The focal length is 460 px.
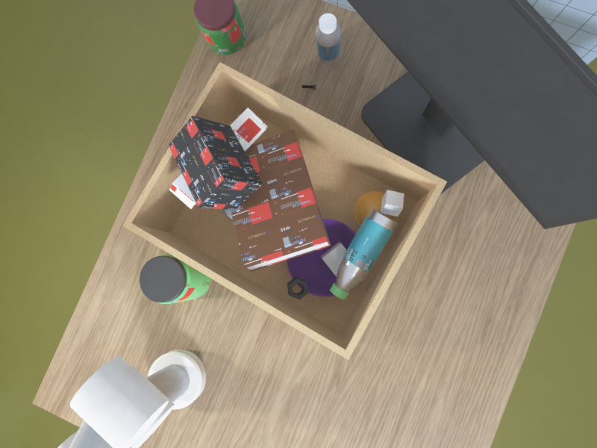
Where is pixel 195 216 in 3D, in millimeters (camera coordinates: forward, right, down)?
(884, -196, -14)

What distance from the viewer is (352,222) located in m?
0.860

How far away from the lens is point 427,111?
83.0 centimetres

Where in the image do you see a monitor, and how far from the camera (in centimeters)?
(489, 100), 60.8 centimeters

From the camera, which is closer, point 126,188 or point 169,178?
point 169,178

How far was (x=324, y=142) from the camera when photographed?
31.90 inches

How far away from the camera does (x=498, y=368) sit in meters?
0.816

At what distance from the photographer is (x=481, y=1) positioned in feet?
1.607

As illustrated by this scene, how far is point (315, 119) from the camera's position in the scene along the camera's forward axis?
2.343 feet

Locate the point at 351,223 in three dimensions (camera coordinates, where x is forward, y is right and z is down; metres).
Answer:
(0.860, 0.098, -0.001)

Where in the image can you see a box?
(214, 164)

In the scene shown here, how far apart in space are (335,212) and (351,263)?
0.148 metres

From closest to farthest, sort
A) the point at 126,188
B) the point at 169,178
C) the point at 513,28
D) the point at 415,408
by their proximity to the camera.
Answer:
the point at 513,28 → the point at 169,178 → the point at 415,408 → the point at 126,188

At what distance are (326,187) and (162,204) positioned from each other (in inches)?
11.75

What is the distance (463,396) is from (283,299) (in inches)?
14.11

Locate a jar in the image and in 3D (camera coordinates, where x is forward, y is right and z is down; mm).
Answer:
[172, 280], at (723, -198, 88)

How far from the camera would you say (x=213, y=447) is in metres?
0.839

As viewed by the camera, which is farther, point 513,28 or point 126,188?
point 126,188

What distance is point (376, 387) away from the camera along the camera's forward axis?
32.61 inches
